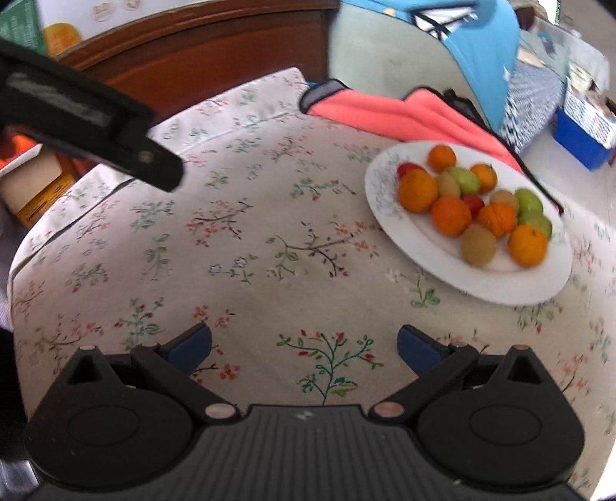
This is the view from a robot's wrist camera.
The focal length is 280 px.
<question>Looking at this photo, what's the depth of the spot at pixel x=548, y=229?</question>
<answer>6.8 in</answer>
<question>Looking at this photo, what's the depth of the plate at x=501, y=289?</question>
<answer>6.2 in</answer>
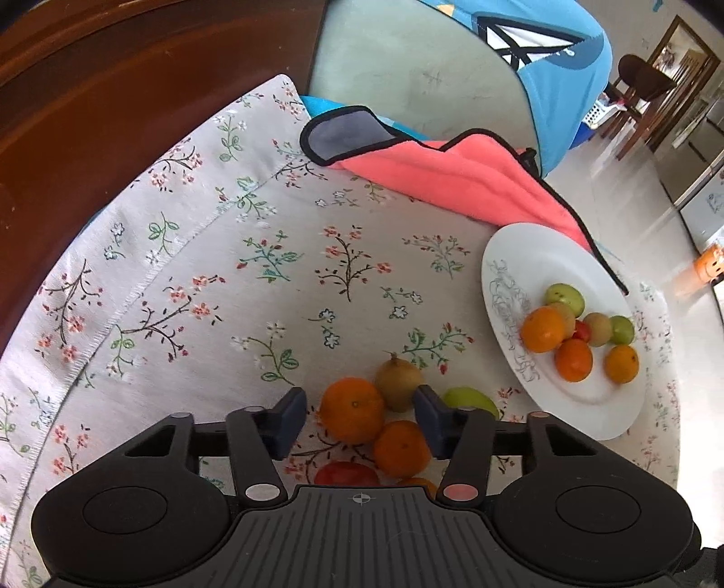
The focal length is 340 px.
<question>Looking at this photo, what's the depth of the pink towel at x=457, y=181?</question>
<answer>10.7 in</answer>
<question>Looking at this photo, what's the depth of the spot at pixel x=407, y=43?</question>
<answer>10.9 in</answer>
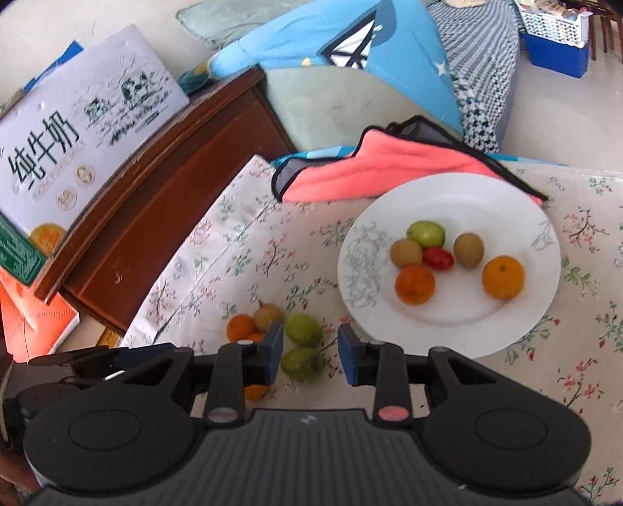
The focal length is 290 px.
<question>Looking at this photo, what's the depth of the red tomato at x=438, y=258?</question>
<answer>8.7 in</answer>
<question>Looking at this photo, what's the depth of the milk carton box at x=77, y=132?</question>
<answer>11.0 in</answer>
